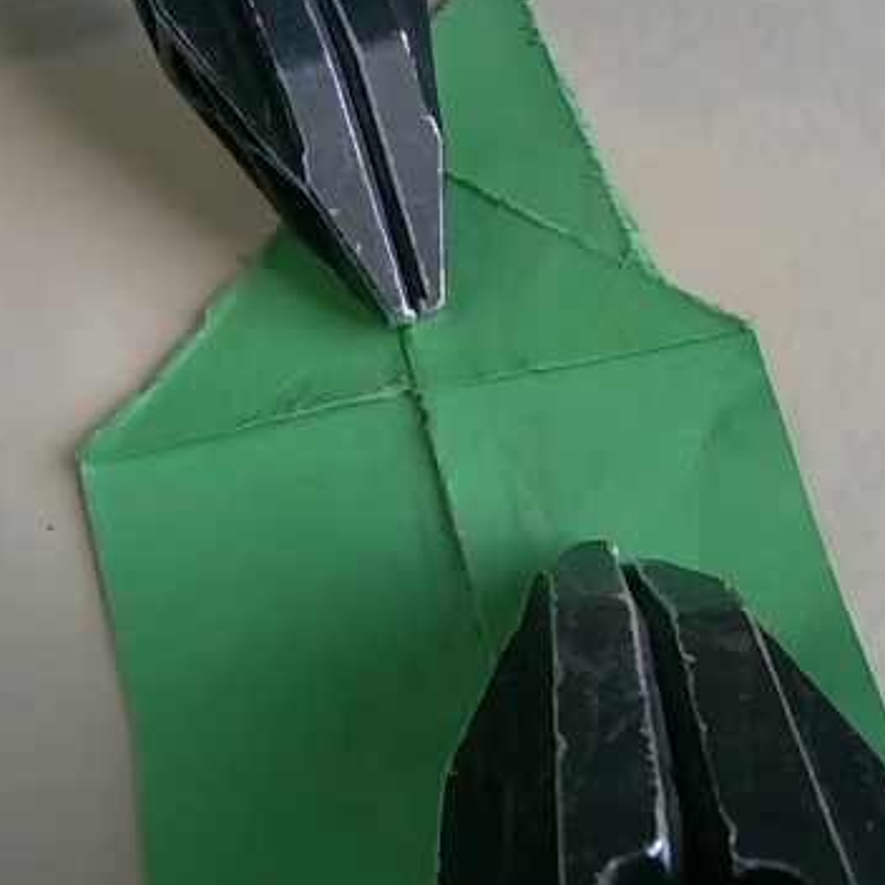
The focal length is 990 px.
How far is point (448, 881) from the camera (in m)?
0.06
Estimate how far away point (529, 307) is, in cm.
12.0
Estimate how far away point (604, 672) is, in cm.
7.1
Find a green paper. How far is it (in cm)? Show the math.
Location: (333, 496)
Opposite edges: (110, 602), (757, 353)
Size in pixels = √((757 − 110)² + (602 − 353)²) = 693 px
Physical size ≈ 7.8 cm
Depth = focal length × physical size / size in pixels = 990 × 7.8 / 693 = 11.1 cm
